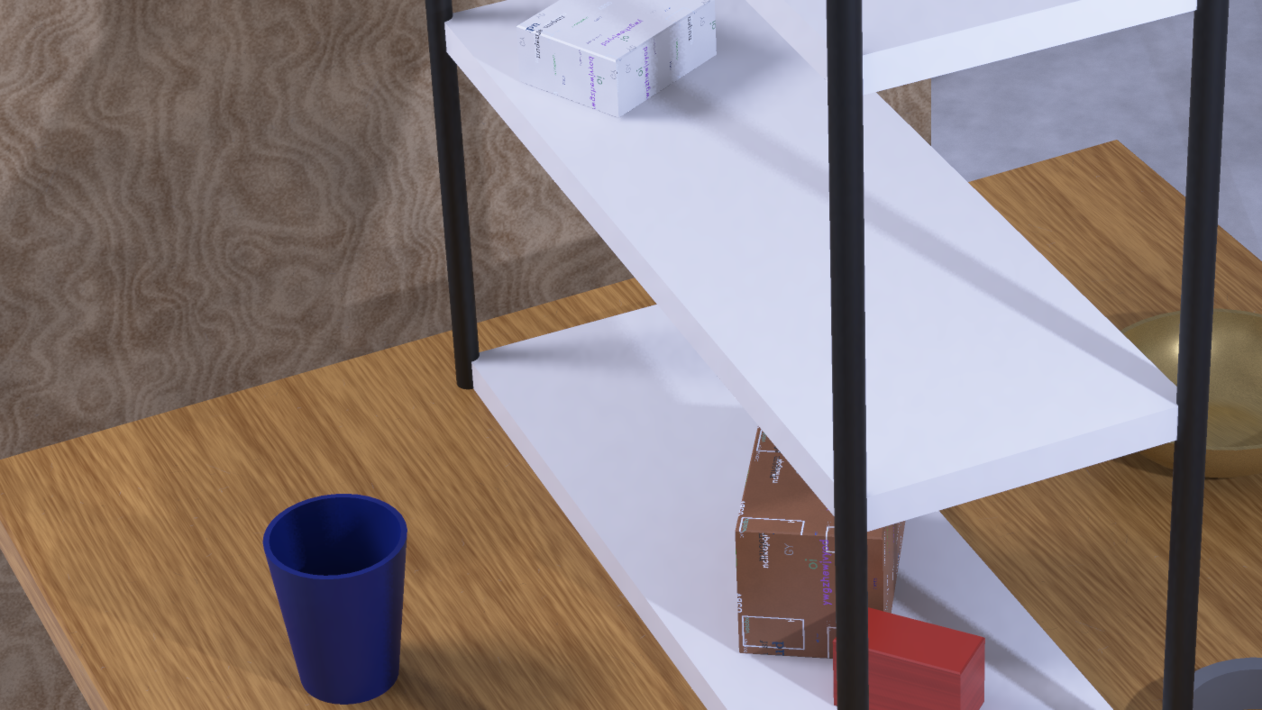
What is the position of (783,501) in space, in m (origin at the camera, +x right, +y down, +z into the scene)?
(0.073, 0.070, 1.776)

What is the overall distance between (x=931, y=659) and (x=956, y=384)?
171 mm

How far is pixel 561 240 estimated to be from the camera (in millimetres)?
2400

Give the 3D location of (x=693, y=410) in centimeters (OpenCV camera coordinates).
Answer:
(3.3, 2.9, 197.5)

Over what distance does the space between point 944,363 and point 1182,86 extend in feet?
6.504

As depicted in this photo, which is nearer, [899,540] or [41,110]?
[899,540]

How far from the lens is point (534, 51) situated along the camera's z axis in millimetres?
1834

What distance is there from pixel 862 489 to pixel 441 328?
2.916 feet

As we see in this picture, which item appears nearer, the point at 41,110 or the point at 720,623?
the point at 720,623

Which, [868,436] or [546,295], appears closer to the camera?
[868,436]

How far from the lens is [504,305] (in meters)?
2.407

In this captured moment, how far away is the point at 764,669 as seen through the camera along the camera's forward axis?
1.789 metres

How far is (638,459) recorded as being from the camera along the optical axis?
1.939 m

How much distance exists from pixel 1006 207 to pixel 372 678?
555 mm

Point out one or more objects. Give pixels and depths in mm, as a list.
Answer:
- box [615, 49]: 1809 mm
- cup [341, 592]: 1760 mm

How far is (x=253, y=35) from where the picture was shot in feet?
7.305

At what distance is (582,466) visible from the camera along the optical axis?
1936 mm

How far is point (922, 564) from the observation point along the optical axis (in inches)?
72.97
